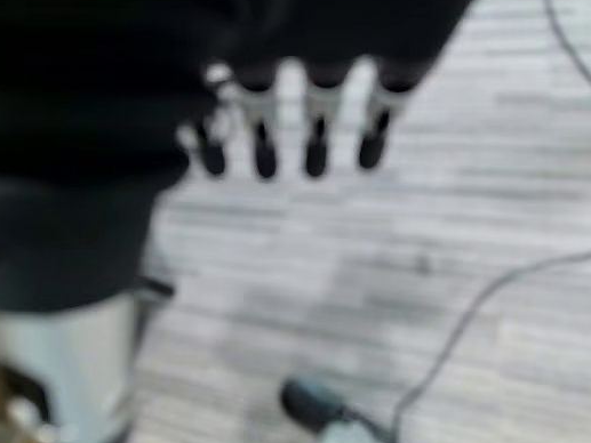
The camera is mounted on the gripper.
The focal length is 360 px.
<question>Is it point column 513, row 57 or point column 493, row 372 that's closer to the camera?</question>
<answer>Point column 493, row 372.</answer>
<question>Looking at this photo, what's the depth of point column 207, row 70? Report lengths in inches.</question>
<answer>3.2 inches.</answer>
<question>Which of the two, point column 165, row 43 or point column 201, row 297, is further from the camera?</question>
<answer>Point column 201, row 297.</answer>
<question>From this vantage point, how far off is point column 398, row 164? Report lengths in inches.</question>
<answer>28.6 inches.</answer>
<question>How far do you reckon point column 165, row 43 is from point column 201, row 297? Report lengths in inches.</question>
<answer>27.2 inches.</answer>
